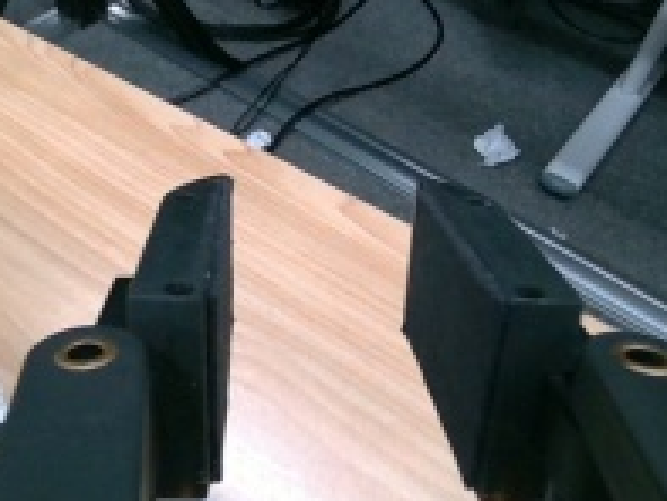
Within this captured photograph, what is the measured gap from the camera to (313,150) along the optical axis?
132.6 cm

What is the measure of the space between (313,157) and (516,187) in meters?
0.365

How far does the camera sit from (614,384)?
2.80 inches

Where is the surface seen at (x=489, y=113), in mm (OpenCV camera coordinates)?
(302, -272, 1472)

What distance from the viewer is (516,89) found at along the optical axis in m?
1.537

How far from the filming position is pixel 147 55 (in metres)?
1.457

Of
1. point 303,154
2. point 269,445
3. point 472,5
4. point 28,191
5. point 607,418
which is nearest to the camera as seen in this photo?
point 607,418

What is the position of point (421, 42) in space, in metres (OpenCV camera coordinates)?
(0.188, -0.455, 1.609)

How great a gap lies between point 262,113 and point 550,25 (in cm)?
75.6

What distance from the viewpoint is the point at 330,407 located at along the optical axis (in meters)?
0.327

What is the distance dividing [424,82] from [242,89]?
37.7cm

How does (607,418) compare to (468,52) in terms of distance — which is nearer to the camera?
(607,418)

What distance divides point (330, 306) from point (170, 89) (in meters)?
1.129

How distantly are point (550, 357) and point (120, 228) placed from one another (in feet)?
1.064

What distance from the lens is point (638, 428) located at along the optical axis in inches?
2.60

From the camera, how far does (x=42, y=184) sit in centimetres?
39.0

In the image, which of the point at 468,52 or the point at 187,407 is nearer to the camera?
the point at 187,407

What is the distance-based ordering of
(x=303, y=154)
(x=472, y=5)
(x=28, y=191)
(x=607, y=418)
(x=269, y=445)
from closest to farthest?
1. (x=607, y=418)
2. (x=269, y=445)
3. (x=28, y=191)
4. (x=303, y=154)
5. (x=472, y=5)

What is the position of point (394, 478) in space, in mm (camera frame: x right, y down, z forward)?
(24, 94, 310)

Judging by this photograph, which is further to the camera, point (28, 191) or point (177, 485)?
point (28, 191)

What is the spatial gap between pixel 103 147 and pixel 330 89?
1088mm

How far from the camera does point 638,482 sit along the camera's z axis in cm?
6.4

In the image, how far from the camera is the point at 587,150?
137.5 centimetres
